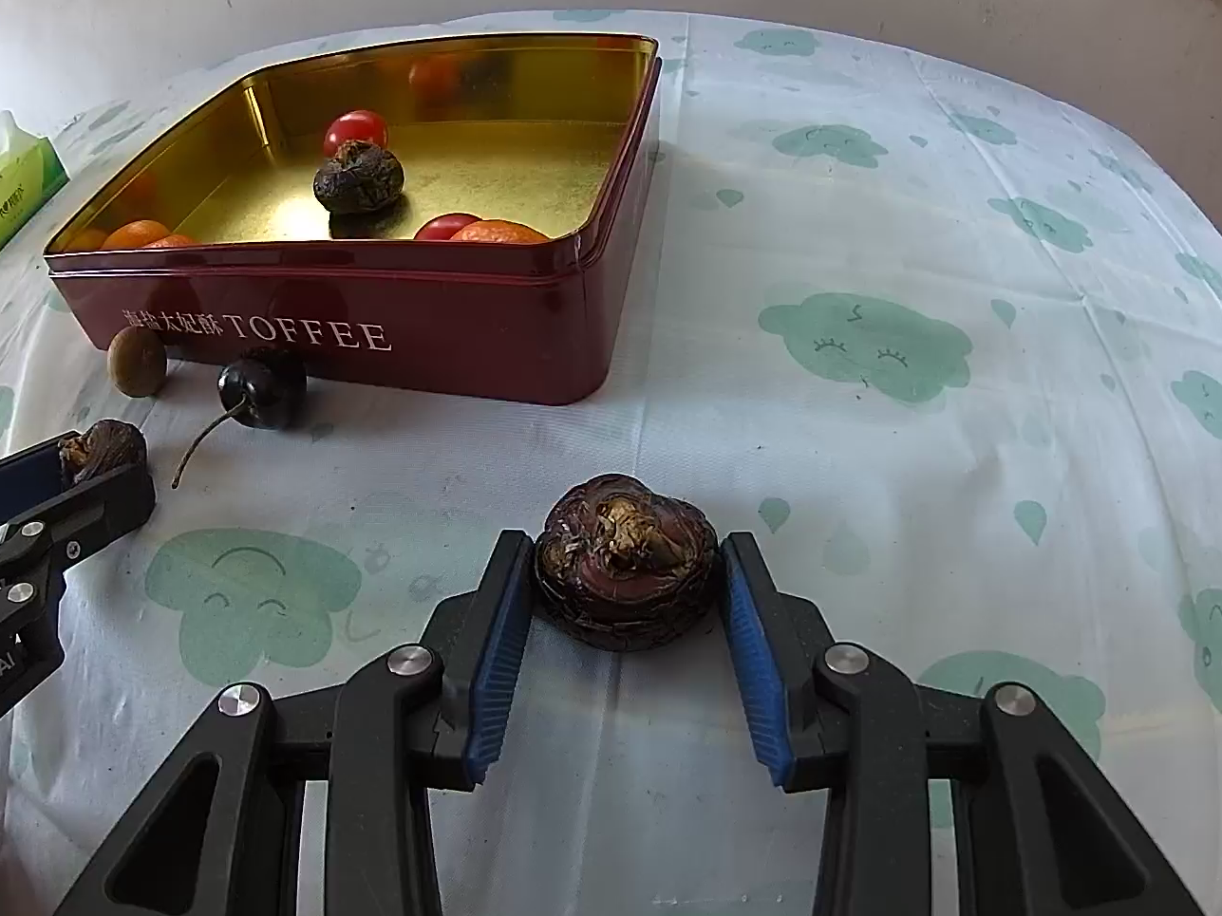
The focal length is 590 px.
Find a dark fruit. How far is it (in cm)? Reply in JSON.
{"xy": [625, 572], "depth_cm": 10.4}
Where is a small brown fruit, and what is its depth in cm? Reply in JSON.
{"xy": [134, 359], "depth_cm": 14.5}
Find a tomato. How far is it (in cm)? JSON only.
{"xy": [355, 127], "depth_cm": 22.8}
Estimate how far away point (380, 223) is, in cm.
21.7
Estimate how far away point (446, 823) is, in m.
0.090
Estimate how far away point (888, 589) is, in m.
0.123
